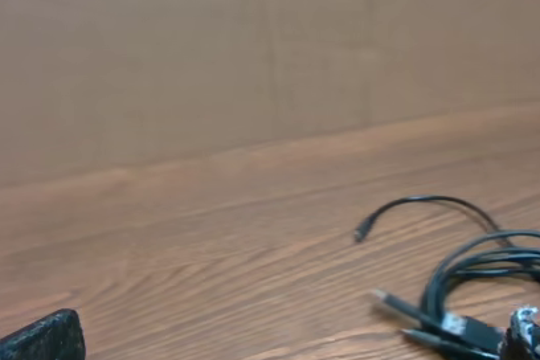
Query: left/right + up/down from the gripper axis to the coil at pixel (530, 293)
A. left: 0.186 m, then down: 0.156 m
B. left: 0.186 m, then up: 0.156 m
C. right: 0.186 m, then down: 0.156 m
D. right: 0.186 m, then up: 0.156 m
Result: C
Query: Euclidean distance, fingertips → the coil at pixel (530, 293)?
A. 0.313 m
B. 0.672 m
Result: A
